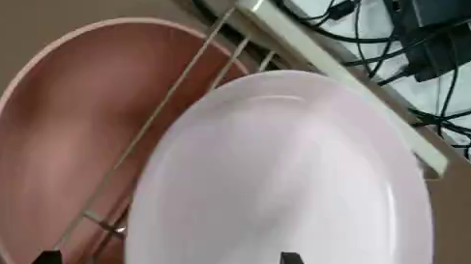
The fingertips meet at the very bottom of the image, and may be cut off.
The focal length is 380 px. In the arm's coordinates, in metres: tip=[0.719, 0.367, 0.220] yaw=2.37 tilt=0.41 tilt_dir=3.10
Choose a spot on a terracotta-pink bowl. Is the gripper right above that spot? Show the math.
Terracotta-pink bowl: at (66, 122)
Spot straight below the gripper: (156, 246)
Offset right in the picture ≈ -0.051 m
Offset up in the picture ≈ 0.083 m
Picture right, in the arm's axes = (cos(yaw), sin(yaw)) = (cos(2.37), sin(2.37)) = (-0.717, 0.697)
Picture up, in the arm's axes = (-sin(yaw), cos(yaw)) = (-0.697, -0.717)
Move = offset right · picture right + offset up · picture up = -0.051 · (-0.717, 0.697) + 0.083 · (-0.697, -0.717) = (-0.021, -0.095) m
Target = tip + move = (0.719, 0.367) + (-0.021, -0.095) = (0.698, 0.272) m
Length of the move = √((-0.021)² + (-0.095)²) = 0.097 m
Lined up (within 0.02 m)? 0.097 ≥ 0.02, so no
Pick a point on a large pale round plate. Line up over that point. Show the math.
Large pale round plate: at (279, 218)
Spot straight below the gripper: (156, 246)
Offset right in the picture ≈ 0.074 m
Offset up in the picture ≈ 0.012 m
Picture right, in the arm's axes = (cos(yaw), sin(yaw)) = (cos(2.37), sin(2.37)) = (-0.717, 0.697)
Picture up, in the arm's axes = (-sin(yaw), cos(yaw)) = (-0.697, -0.717)
Move = offset right · picture right + offset up · picture up = 0.074 · (-0.717, 0.697) + 0.012 · (-0.697, -0.717) = (-0.061, 0.043) m
Target = tip + move = (0.719, 0.367) + (-0.061, 0.043) = (0.658, 0.410) m
Length of the move = √((-0.061)² + 0.043²) = 0.075 m
Lined up before the move (within 0.02 m)? 0.075 ≥ 0.02, so no
